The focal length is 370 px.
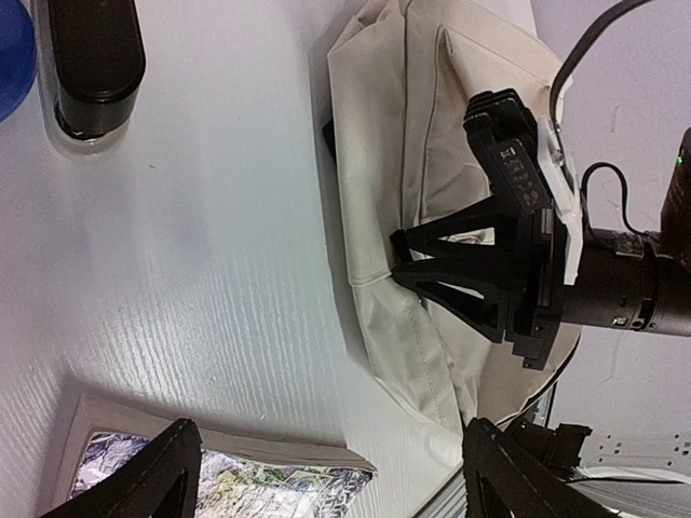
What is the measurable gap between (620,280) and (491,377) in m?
0.195

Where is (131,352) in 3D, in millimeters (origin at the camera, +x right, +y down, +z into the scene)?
(-94, 46, 147)

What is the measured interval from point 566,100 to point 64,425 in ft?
2.302

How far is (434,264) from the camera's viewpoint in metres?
0.204

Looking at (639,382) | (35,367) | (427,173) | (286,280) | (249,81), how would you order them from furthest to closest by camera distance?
(639,382) > (427,173) > (286,280) > (249,81) > (35,367)

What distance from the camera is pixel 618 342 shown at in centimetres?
50.9

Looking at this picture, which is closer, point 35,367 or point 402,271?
point 35,367

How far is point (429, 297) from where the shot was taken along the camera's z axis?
0.744 feet

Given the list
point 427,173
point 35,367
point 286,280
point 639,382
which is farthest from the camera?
point 639,382

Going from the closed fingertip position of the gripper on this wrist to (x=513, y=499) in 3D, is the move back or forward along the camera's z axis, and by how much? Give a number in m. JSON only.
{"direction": "back", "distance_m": 0.031}

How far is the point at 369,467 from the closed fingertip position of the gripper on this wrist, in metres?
0.167

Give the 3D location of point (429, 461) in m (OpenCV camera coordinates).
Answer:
(0.102, 0.229, 0.350)

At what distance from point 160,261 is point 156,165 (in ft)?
0.142

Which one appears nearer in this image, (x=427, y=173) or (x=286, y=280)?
(x=286, y=280)

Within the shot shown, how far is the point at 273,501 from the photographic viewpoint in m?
0.181

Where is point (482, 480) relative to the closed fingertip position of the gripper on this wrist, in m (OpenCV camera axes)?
(0.038, 0.009, -0.015)

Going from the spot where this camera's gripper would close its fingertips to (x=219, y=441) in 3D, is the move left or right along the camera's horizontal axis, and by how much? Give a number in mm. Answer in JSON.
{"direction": "left", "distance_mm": 60}

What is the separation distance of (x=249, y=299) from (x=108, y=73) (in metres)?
0.132

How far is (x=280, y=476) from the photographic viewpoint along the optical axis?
178 mm

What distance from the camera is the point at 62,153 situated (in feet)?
0.387

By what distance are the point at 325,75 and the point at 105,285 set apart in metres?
0.167

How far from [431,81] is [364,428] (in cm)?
26.1

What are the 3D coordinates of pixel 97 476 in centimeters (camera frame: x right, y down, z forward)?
(-10.0, 9.4, 11.2)

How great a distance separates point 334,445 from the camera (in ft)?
0.801

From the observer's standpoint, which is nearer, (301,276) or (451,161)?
(301,276)

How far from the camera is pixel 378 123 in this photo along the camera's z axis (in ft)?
0.671

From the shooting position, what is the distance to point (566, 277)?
0.506 ft
